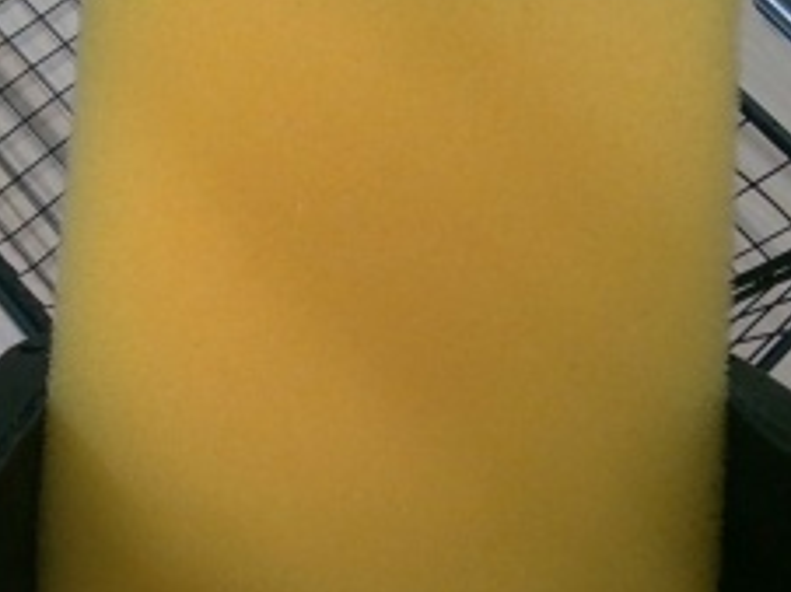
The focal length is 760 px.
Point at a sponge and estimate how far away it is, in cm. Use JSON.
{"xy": [393, 334], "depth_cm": 7.1}
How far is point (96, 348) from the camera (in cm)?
7.2
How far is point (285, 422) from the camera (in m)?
0.071
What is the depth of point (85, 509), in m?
0.073
